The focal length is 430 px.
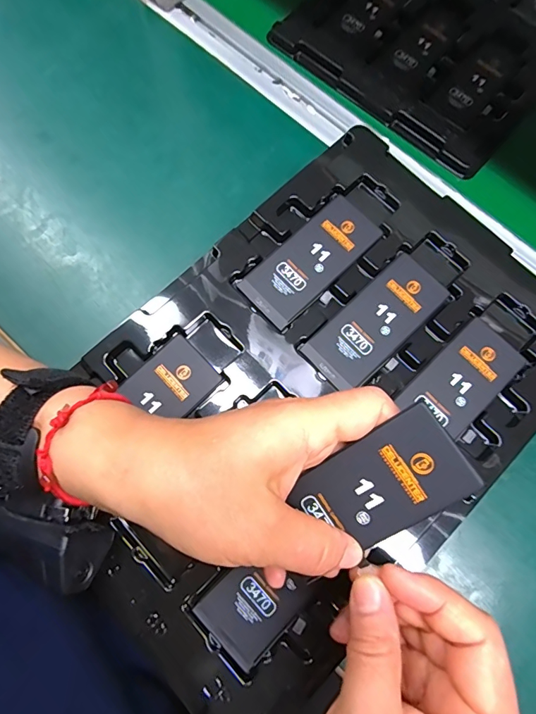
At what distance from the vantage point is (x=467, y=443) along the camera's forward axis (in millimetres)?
265

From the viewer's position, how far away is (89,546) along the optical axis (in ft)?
0.704

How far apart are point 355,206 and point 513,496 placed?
0.766 ft

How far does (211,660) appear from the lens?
23.4 cm

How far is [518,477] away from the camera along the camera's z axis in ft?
1.019

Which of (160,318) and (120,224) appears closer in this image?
(160,318)

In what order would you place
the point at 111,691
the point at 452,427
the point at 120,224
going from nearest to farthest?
the point at 111,691 < the point at 452,427 < the point at 120,224

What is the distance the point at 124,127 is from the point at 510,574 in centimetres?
46.0

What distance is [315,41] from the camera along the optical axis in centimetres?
39.8

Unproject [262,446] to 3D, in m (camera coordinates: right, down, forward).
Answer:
(-0.002, 0.035, 0.167)

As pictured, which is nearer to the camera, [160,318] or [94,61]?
[160,318]

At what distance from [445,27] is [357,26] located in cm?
8.1

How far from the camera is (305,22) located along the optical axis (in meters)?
0.402

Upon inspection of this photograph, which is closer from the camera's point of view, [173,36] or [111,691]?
[111,691]

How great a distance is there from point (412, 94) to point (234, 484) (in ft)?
1.262

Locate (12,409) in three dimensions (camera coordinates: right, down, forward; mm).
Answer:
(-114, 23, 194)

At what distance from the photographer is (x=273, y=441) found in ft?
0.555

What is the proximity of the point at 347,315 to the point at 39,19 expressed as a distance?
0.405 meters

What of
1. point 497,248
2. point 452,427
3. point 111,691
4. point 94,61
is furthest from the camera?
point 94,61

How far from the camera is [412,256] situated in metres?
0.293

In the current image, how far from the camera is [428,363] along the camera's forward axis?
0.276 m

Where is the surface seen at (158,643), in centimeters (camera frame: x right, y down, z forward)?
(-5.9, 15.5, 23.5)

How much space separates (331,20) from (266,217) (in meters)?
0.250
